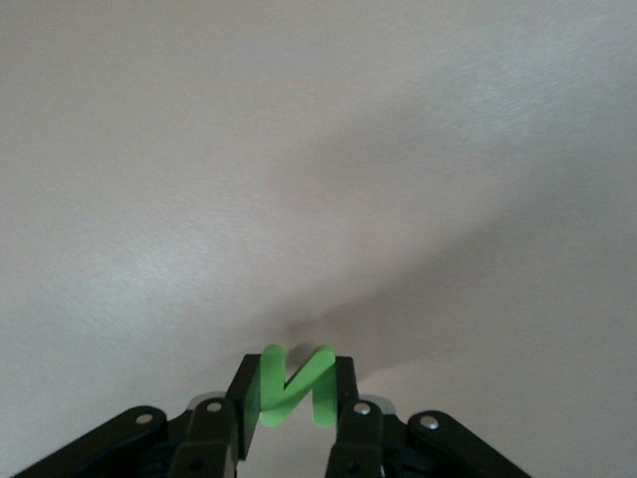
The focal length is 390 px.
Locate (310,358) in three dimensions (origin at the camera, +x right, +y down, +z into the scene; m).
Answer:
(-0.005, 0.046, 0.154)

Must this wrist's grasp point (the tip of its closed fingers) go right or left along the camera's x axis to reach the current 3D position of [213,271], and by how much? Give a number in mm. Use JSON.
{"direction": "left", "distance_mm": 39}

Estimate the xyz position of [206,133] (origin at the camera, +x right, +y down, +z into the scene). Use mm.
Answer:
(-51, -48, 170)

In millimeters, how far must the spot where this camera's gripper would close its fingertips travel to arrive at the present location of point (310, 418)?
24

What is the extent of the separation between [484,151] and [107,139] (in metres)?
0.167

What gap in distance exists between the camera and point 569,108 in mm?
164

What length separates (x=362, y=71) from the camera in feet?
0.543

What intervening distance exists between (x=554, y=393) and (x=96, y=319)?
214mm

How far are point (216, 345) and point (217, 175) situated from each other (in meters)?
0.077

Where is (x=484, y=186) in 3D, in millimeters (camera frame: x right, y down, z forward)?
(71, -25, 168)

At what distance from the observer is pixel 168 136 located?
171 millimetres

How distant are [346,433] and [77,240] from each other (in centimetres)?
15.0

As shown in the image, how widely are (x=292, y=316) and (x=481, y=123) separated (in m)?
0.118

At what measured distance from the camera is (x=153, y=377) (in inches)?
7.10

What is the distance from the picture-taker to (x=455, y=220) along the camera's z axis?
0.169 metres

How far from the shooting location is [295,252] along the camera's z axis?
0.173m

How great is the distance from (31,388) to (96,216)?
90mm

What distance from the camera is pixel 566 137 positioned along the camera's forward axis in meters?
0.165

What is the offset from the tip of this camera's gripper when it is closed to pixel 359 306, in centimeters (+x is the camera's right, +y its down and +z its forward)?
(2.7, -3.4, 1.0)

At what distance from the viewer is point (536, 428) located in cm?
17.6

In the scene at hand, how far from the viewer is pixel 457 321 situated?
0.568 ft

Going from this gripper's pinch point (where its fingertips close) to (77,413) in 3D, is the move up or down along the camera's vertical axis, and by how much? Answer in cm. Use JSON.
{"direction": "down", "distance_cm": 1.9}
